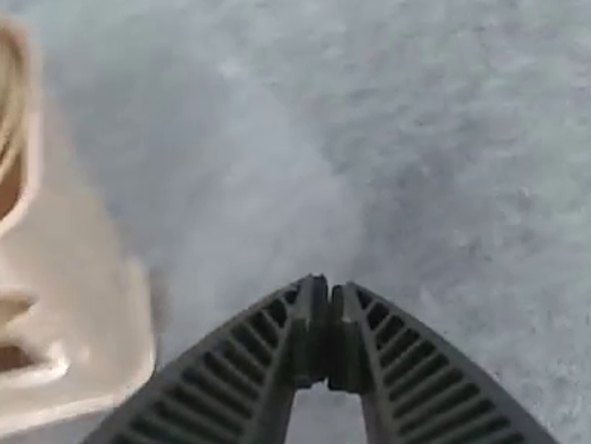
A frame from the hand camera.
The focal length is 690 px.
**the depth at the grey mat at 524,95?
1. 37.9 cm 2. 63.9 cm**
1.

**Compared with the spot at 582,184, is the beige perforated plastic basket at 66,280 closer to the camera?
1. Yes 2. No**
1.

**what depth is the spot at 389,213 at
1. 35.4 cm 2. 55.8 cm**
1.

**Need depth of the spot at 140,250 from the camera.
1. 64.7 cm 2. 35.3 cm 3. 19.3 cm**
2.

